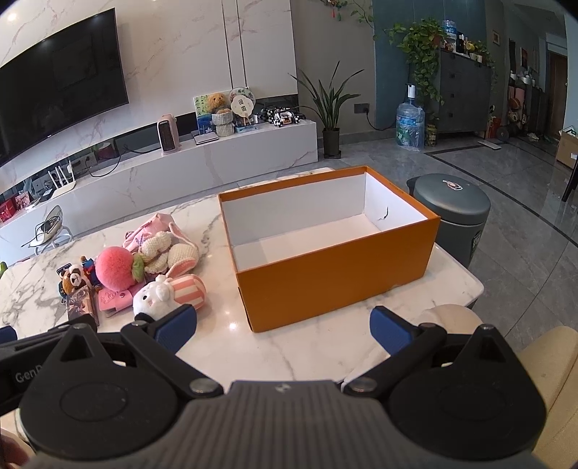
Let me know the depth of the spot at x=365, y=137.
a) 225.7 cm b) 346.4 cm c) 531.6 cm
a
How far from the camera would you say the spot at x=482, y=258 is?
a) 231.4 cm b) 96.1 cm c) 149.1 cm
b
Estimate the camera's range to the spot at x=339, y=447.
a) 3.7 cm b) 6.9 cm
a
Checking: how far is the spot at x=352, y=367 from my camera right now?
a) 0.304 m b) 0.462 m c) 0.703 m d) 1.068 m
a
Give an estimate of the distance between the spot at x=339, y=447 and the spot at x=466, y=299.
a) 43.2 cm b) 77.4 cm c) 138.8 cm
a
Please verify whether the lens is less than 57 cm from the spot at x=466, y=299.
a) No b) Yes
b
